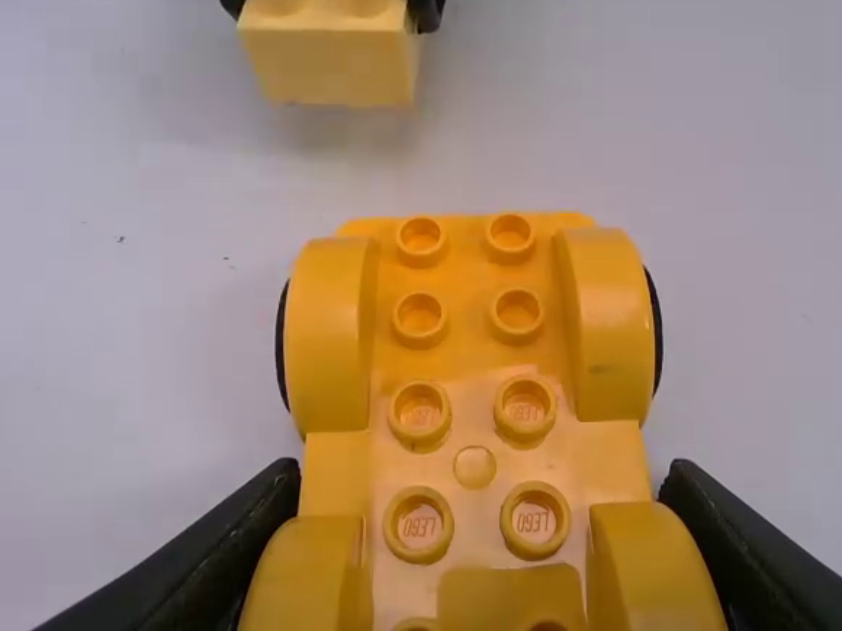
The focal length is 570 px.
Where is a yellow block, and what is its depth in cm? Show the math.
Location: (327, 35)
Opposite edges: (240, 20), (408, 20)
Span in the image = 408 - 240 = 168 px
True span ≈ 3.2 cm
Depth = focal length × true span / span in the image = 570 × 3.2 / 168 = 10.9 cm
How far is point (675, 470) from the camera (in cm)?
8.8
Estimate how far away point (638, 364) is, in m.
0.086
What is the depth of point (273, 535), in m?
0.074
